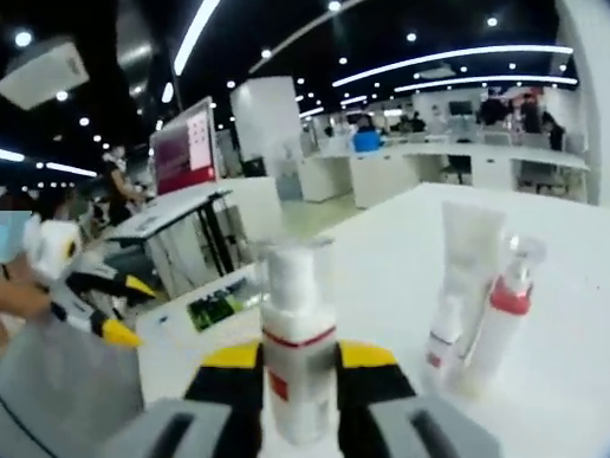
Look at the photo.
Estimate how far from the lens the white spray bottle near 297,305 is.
The estimated depth of the white spray bottle near 297,305 from the camera is 0.09 m.
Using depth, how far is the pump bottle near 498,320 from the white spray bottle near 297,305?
The pump bottle near 498,320 and the white spray bottle near 297,305 sit about 0.16 m from each other.
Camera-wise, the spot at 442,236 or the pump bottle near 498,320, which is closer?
Measured from the camera, the closer of the spot at 442,236 and the pump bottle near 498,320 is the pump bottle near 498,320.
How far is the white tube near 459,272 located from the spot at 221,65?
The distance from the white tube near 459,272 to the spot at 221,65 is 4.62 m.
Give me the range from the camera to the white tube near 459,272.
Seen from the camera, the white tube near 459,272 lies at a depth of 0.18 m.
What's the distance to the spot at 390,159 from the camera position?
From the viewpoint of this photo, the spot at 390,159 is 2.52 m away.
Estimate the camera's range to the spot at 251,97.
The z-distance from the camera to the spot at 251,97 is 4.12 m.
